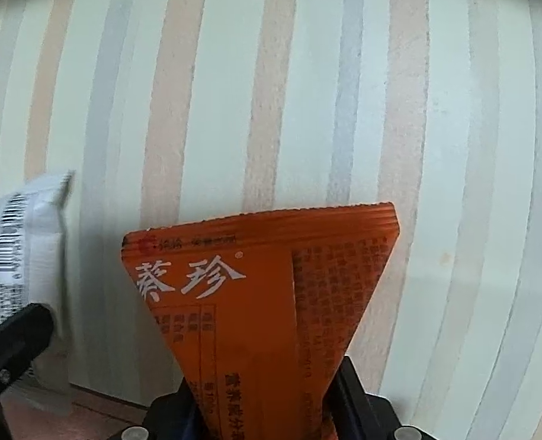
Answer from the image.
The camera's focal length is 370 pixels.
Tell me how far into the scene the orange snack pack at pixel (266, 325) sits, measured from the camera. Use cm. Just the number.
8.4
